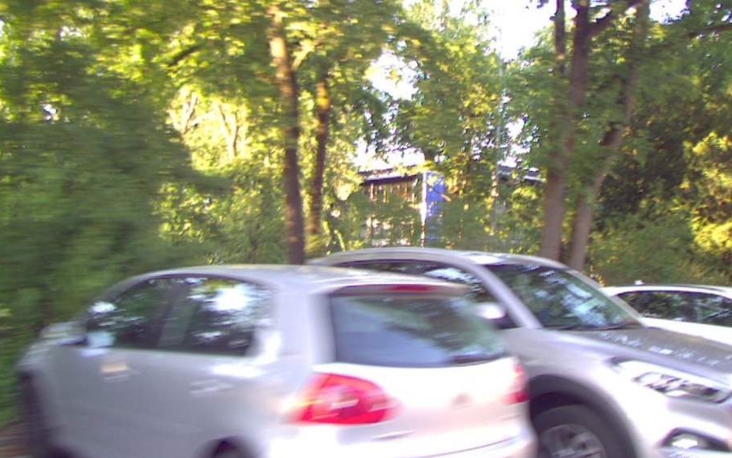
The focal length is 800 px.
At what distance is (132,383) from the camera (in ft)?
14.9

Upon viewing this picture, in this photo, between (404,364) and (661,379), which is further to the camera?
(661,379)

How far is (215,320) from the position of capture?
423cm

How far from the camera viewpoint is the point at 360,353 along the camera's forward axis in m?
3.60

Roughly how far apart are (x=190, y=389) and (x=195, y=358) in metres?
0.16

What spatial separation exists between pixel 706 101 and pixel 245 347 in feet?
73.7

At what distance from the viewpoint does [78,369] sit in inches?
198

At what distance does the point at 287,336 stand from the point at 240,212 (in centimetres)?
2833

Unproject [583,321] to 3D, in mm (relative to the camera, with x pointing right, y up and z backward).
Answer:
(1449, -604, -5435)

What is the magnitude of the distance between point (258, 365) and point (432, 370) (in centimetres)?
82

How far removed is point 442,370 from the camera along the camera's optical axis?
3771mm

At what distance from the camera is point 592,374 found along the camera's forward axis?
4.97m

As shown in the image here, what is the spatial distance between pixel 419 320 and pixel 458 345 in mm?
579

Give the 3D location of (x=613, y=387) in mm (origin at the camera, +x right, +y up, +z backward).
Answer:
(1481, -917, -4855)

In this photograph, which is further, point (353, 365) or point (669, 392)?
point (669, 392)

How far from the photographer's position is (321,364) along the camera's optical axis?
11.7ft

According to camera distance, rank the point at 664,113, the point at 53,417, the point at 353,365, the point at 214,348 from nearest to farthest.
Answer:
the point at 353,365, the point at 214,348, the point at 53,417, the point at 664,113

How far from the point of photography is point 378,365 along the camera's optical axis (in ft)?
11.7

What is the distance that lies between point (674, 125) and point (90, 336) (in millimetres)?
23767

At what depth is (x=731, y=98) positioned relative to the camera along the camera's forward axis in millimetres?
22648

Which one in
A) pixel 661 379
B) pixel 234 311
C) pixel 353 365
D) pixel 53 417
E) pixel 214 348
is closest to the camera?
pixel 353 365

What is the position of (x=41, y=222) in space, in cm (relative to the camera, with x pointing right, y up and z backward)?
(-296, 6, -721)
